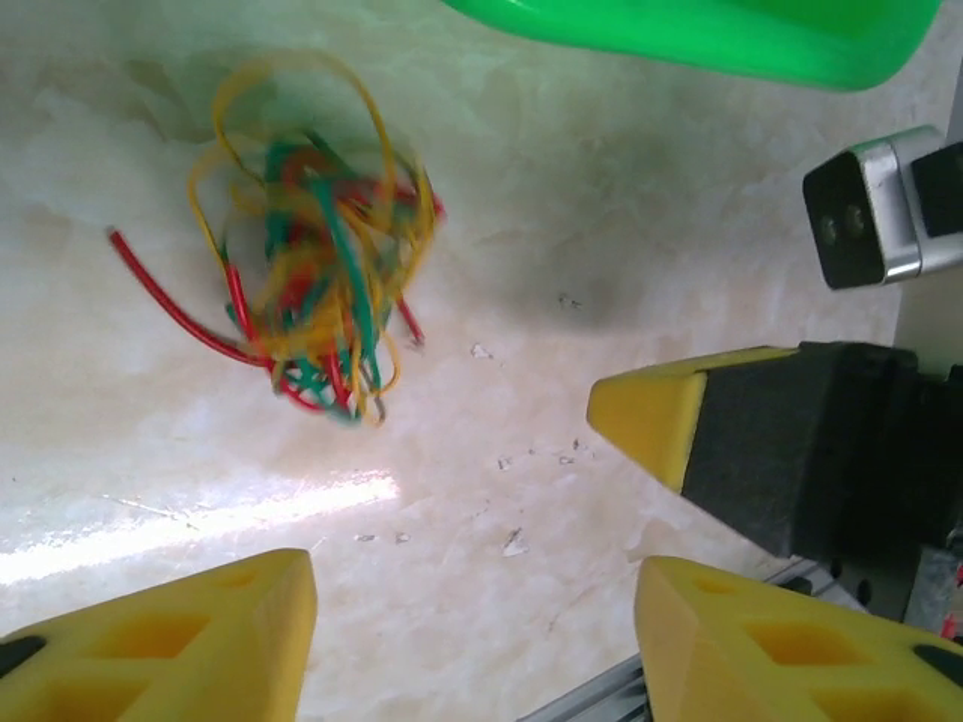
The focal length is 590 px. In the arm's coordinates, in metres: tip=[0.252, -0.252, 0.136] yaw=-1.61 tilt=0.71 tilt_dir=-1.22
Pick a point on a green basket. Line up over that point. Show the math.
Green basket: pixel (831, 44)
Where the gripper would land: (236, 410)
Offset right in the image ≈ 0.155 m
Offset up in the image ≈ 0.113 m
Image right, in the arm's axes = (cos(yaw), sin(yaw)) = (cos(-1.61), sin(-1.61)) = (-0.039, -0.999)
Image up, in the arm's axes = (-sin(yaw), cos(yaw)) = (0.999, -0.039)
Move = offset right * image right + offset up * image up = 0.155 * (-0.039, -0.999) + 0.113 * (0.999, -0.039) = (0.107, -0.159) m
Goal = tip + move = (0.252, -0.252) + (0.107, -0.159) = (0.359, -0.411) m
Length of the move = sqrt(0.107^2 + (-0.159)^2) = 0.192 m
Already lined up (within 0.02 m)? 0.192 >= 0.02, so no
